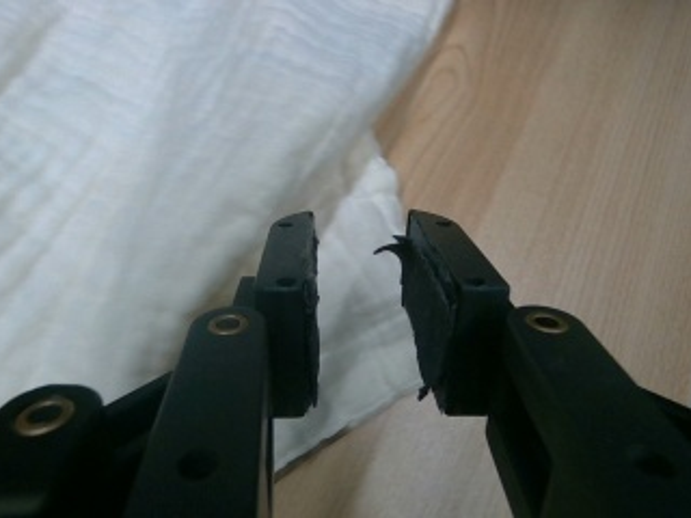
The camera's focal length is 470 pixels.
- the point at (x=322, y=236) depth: 15.0 cm
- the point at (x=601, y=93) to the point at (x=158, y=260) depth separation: 5.3 cm
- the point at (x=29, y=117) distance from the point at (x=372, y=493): 15.8 cm
